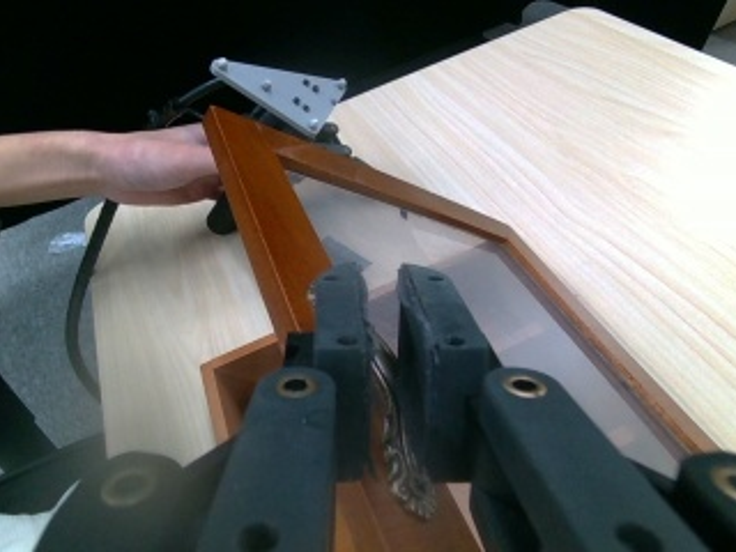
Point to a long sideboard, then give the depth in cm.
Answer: I'd need a view that shows the long sideboard, and this one doesn't.
Locate the ornate metal clasp with one point.
Answer: 399,458
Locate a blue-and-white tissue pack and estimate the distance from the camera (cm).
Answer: I don't see the blue-and-white tissue pack anywhere in the frame.
